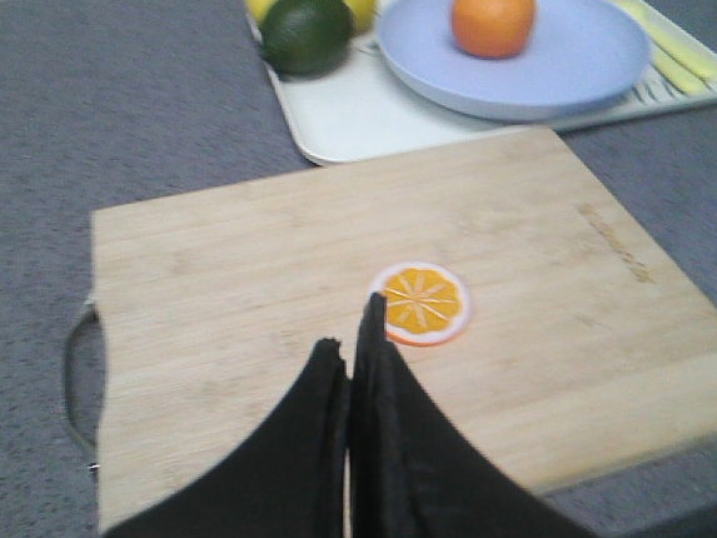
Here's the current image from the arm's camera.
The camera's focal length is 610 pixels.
(1) Range to the spot at (468,177)? Use a full sentence.
Solution: As far as I can tell, the spot at (468,177) is 41.9 cm from the camera.
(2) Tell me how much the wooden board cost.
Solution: Can't tell from the photo.
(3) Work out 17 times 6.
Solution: 102
(4) how far away is the spot at (509,160) from the camera in this shot
Use a full sentence.
Solution: The estimated depth of the spot at (509,160) from the camera is 43.1 cm.
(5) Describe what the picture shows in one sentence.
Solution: A dark gripper is over a wooden board with an orange slice on it, and behind the board are a white tray, a blue plate holding an orange round fruit, and a dark green item, all on a dark grey surface.
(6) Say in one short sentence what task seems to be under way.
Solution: A gripper seems to be reaching for the orange slice on the wooden board.
